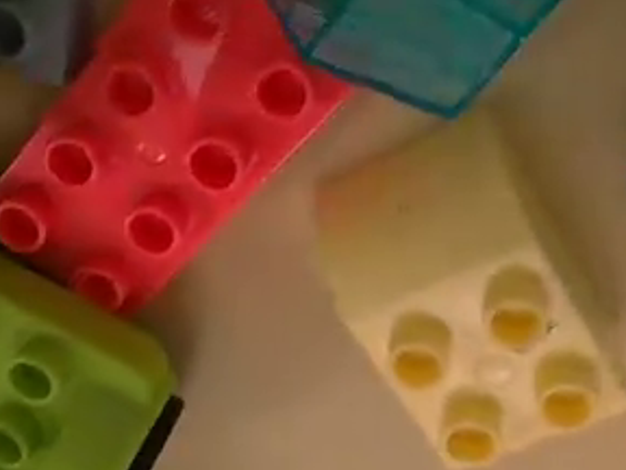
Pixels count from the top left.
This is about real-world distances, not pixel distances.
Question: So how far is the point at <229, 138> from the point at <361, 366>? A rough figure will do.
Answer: 54 mm.

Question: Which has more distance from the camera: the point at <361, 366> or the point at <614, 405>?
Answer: The point at <361, 366>.

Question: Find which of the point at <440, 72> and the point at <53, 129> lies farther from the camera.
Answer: The point at <53, 129>.

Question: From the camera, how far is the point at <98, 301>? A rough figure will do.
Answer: 144 mm.

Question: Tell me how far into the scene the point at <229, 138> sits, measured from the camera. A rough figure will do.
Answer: 127 mm.

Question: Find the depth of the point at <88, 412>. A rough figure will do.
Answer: 138 mm.

